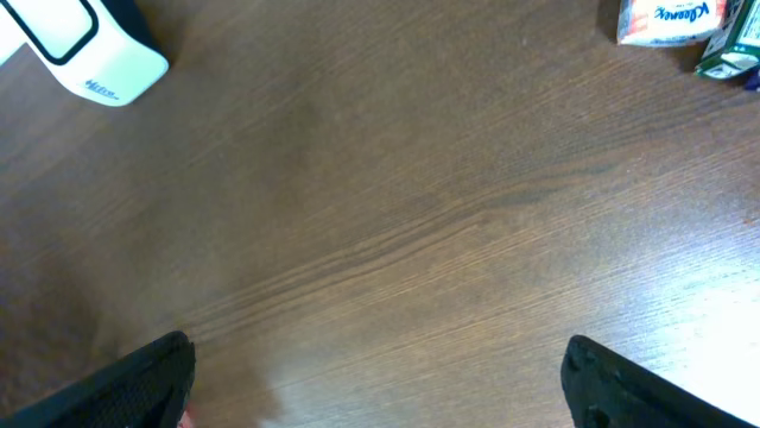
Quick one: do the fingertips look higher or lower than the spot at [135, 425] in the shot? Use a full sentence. In the shot, the fingertips appear higher than the spot at [135, 425].
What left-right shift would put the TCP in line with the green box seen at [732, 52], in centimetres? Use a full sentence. The TCP must translate sideways to align with the green box, by 21.3 cm to the right.
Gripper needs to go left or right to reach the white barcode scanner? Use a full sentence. For alignment with the white barcode scanner, the direction of travel is left.
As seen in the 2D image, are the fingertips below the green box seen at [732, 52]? Yes.
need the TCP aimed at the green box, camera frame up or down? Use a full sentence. To be aimed dead at the green box, I should move in my camera view up.
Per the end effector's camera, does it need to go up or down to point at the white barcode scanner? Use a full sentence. For the jaws to point directly at the white barcode scanner, the camera frame direction is up.
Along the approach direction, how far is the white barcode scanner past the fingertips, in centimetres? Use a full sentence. The approach-axis offset between the TCP and the white barcode scanner is 30.6 cm.
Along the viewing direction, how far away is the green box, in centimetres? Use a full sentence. Looking through the camera, the green box is about 23.1 cm away.
